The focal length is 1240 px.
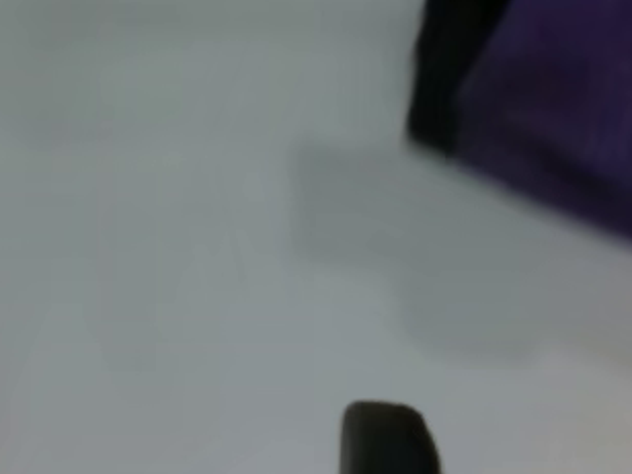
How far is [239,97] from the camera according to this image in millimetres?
237

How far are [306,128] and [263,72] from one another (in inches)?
0.53

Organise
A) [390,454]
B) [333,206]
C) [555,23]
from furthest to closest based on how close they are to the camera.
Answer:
[333,206]
[555,23]
[390,454]

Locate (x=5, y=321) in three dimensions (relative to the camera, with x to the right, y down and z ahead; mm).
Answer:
(-64, 18, 253)

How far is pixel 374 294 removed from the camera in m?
0.24

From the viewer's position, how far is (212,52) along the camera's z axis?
235 millimetres

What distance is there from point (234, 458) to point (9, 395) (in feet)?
0.16

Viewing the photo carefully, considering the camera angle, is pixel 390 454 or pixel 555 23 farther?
pixel 555 23

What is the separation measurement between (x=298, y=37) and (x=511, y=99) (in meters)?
0.04

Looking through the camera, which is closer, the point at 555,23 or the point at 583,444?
the point at 555,23

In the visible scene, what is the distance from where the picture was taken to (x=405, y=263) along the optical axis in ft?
0.79

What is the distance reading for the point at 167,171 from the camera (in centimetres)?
24.2

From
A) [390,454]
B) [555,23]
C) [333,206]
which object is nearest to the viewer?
[390,454]

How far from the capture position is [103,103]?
240 mm

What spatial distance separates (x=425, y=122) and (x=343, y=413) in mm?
61

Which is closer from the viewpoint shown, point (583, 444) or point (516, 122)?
point (516, 122)

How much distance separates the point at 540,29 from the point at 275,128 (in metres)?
0.05

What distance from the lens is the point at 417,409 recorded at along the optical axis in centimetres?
24.8

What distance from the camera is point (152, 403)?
10.00 inches

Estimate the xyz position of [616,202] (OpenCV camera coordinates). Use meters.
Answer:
(0.051, -0.006, 0.224)

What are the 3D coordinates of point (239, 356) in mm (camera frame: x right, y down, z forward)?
(-15, 24, 250)

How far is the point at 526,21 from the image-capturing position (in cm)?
21.5
